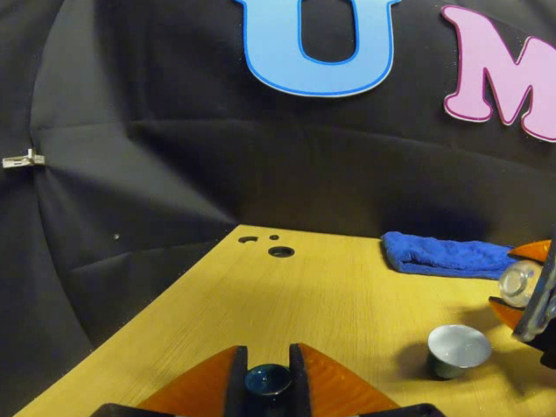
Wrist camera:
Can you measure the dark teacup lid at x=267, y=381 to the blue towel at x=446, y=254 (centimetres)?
59 cm
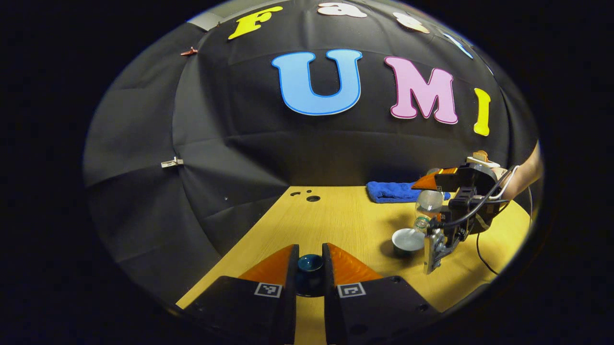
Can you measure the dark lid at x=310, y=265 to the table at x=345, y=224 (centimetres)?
35 cm
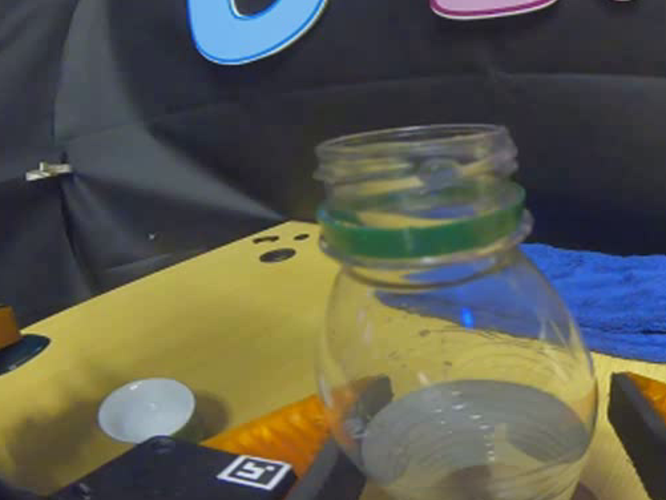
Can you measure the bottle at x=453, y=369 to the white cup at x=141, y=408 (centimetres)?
35 cm
